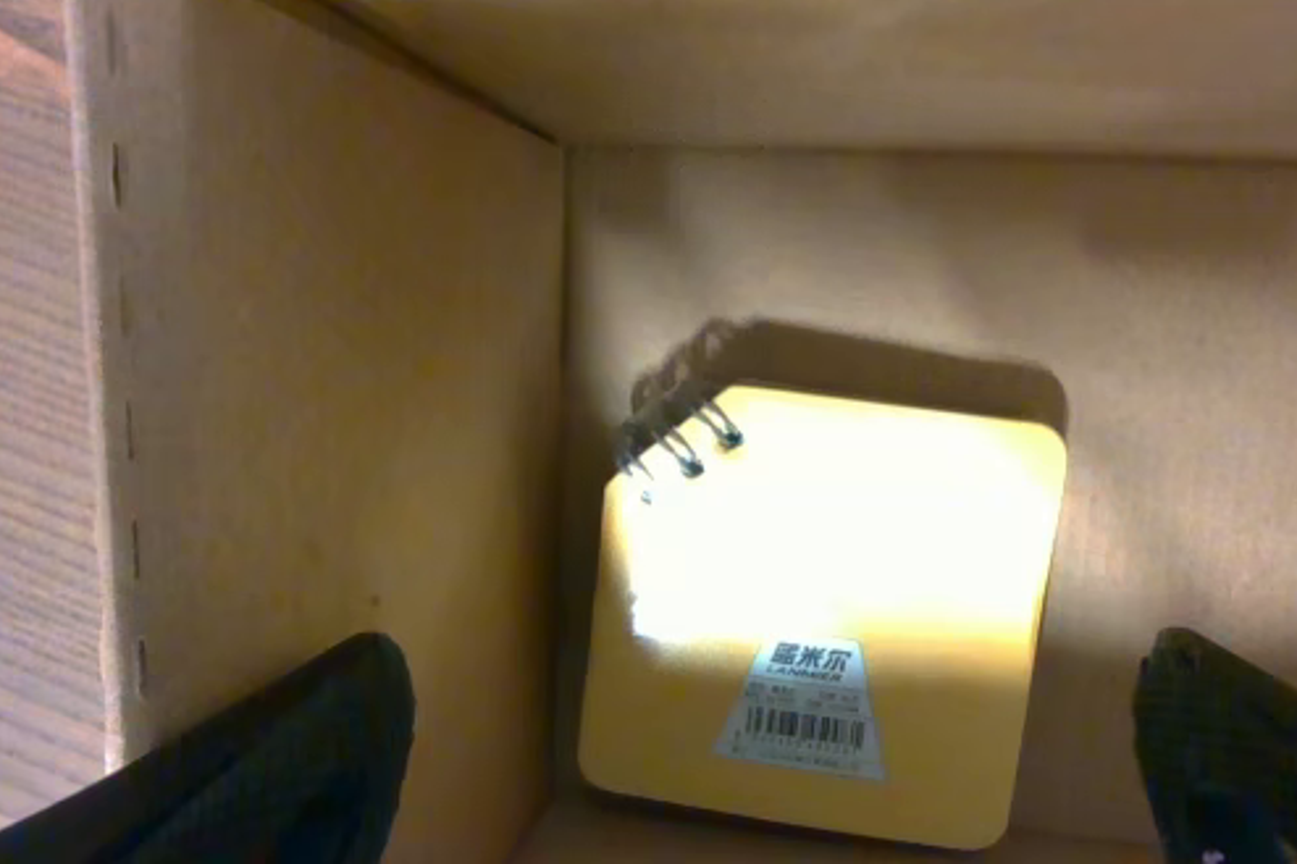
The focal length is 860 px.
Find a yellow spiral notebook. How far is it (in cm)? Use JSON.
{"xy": [830, 523], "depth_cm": 14.9}
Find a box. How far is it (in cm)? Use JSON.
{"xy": [1140, 179], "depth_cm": 15.2}
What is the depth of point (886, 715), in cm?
15.1
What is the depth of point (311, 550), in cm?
9.7
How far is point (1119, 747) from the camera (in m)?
0.16
